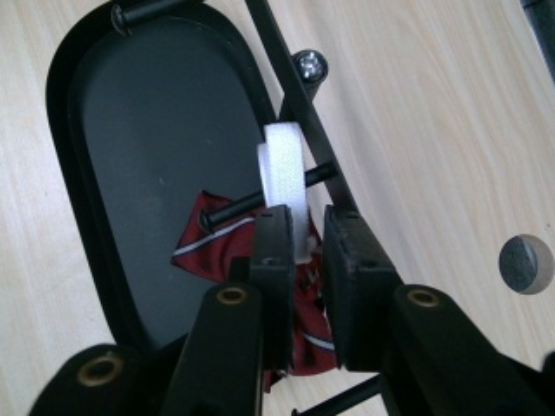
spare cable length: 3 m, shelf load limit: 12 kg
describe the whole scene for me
A black gripper reaches in from the bottom of the view over a light wood-grain surface. Between and beyond its jaws are a white strap and dark red fabric with light trim, next to a black metal rack with pegs and a rounded black base. There's also a round hole in the surface over on the right.
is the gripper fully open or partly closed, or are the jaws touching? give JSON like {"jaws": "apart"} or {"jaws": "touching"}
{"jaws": "apart"}
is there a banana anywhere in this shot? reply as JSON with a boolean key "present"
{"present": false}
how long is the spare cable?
3 m
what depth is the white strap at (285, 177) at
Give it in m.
0.102 m.
